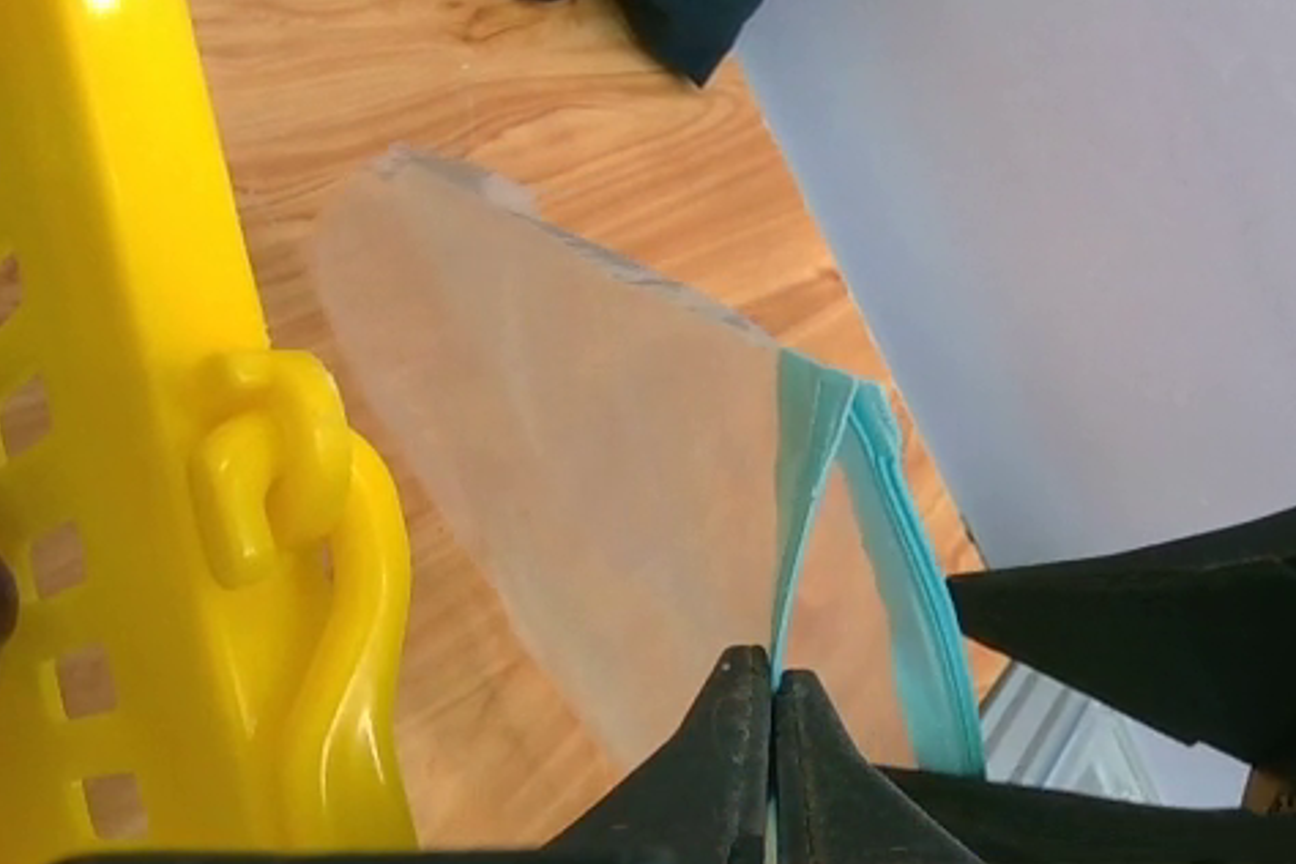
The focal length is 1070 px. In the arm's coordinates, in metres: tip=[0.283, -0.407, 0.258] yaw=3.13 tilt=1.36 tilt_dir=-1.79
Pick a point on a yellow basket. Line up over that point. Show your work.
Yellow basket: pixel (179, 496)
Where the gripper would land: (183, 835)
Offset right in the picture ≈ -0.076 m
Offset up in the picture ≈ 0.004 m
Picture right, in the arm's axes = (cos(yaw), sin(yaw)) = (cos(3.13), sin(3.13)) = (-1.000, 0.012)
Picture up, in the arm's axes = (-sin(yaw), cos(yaw)) = (-0.012, -1.000)
Move = offset right × picture right + offset up × picture up = -0.076 × (-1.000, 0.012) + 0.004 × (-0.012, -1.000) = (0.076, -0.005) m
Target = tip + move = (0.283, -0.407) + (0.076, -0.005) = (0.359, -0.412) m
Distance to move = √(0.076² + (-0.005)²) = 0.076 m
Already lined up (within 0.02 m)? 0.076 ≥ 0.02, so no
